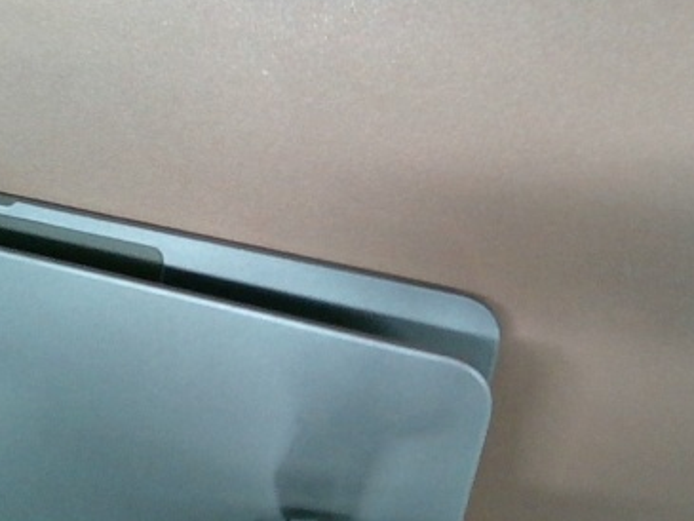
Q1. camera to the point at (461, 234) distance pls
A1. About 0.177 meters.

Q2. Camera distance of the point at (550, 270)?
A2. About 0.175 meters.

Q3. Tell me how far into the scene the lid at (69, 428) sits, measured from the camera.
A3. About 0.183 meters.

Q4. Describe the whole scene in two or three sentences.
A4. A smooth grey metallic object with rounded corners, which looks like part of a laptop, enters from the left and bottom of the photo. It rests against a plain beige-brown surface, with a soft shadow on the right. The picture is slightly blurry.

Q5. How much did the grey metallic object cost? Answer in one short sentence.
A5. The photo can't tell me its price.

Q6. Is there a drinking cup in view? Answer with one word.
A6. No

